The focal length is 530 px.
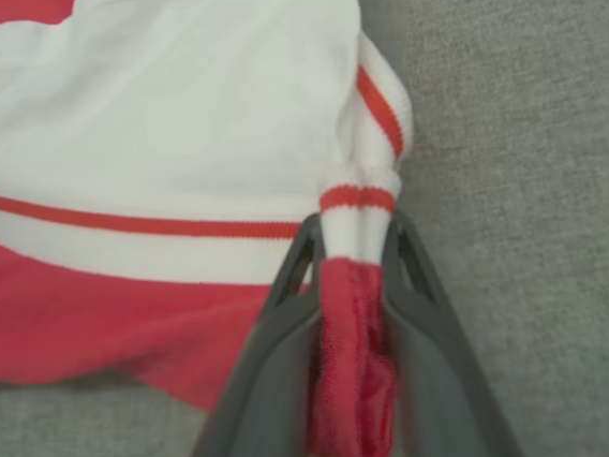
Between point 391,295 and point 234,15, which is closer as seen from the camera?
point 391,295

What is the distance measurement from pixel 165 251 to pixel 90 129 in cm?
4.5

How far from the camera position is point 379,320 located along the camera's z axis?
82mm

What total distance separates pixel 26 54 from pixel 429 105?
0.434 feet

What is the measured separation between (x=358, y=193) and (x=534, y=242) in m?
0.039

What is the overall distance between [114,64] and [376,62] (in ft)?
0.266

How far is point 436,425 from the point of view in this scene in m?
0.064

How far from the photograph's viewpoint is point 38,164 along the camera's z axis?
0.479 feet

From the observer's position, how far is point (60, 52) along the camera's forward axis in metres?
0.164

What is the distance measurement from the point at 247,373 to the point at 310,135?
0.179ft

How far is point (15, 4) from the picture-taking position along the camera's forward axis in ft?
0.701

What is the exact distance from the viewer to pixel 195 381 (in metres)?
0.119

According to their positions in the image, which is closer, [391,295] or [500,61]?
[391,295]

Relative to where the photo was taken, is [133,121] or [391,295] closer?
[391,295]

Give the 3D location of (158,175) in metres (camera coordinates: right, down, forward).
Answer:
(-0.035, -0.013, 0.128)

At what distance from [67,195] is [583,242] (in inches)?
4.76

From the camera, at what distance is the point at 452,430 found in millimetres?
62

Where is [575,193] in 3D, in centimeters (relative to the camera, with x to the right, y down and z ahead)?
(5.5, -0.7, 10.4)

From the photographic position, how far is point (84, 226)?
0.442 ft

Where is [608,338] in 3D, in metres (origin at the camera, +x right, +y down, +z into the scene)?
(0.055, 0.020, 0.094)

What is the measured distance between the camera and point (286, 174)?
0.371ft
